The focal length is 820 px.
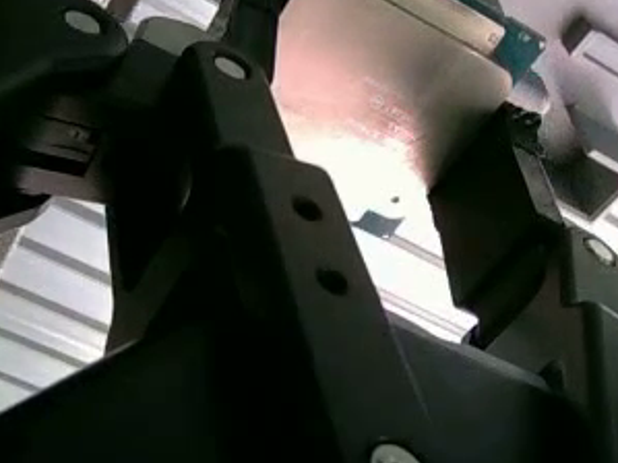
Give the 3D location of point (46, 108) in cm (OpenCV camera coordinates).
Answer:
(-3.2, -1.5, 9.9)

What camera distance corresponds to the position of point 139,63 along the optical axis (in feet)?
0.356

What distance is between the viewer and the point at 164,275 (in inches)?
3.72

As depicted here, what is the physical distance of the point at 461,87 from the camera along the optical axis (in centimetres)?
14.0

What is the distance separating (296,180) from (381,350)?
23 millimetres

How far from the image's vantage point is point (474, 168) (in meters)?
0.145

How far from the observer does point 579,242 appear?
0.119 metres

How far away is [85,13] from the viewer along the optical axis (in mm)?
106

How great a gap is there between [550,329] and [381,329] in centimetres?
3.8

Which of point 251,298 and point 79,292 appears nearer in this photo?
point 251,298

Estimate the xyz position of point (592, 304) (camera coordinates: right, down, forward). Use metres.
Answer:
(0.035, 0.009, 0.102)

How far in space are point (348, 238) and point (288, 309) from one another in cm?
1.5

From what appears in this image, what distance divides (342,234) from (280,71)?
60mm

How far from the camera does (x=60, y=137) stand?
10.2 cm

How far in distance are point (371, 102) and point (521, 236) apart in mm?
35

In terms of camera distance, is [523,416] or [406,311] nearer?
[523,416]

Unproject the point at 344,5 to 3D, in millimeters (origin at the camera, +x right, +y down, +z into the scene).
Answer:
(6, -37, 130)

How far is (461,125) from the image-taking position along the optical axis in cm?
14.5

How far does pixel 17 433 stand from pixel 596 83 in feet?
1.283

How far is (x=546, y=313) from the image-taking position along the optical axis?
11.0 cm
